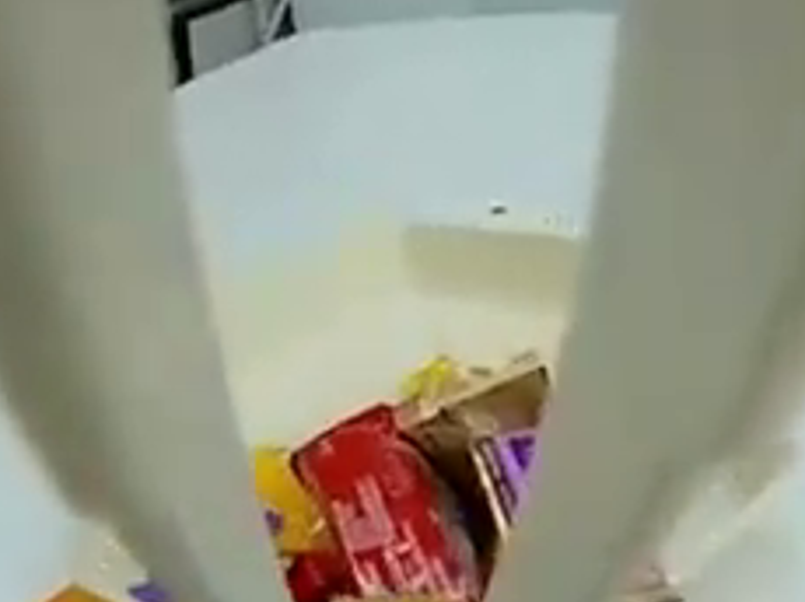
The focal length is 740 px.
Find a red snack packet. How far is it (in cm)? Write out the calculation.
Pixel: (390, 519)
Endpoints: (338, 548), (441, 496)
Apparent size = sqrt((441 - 338)**2 + (548 - 496)**2) = 115 px
Real size ~ 2.7 cm
Depth = focal length * real size / apparent size = 740 * 2.7 / 115 = 17.4 cm
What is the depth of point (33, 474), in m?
0.263
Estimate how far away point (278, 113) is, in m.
0.631
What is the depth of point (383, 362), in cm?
28.1
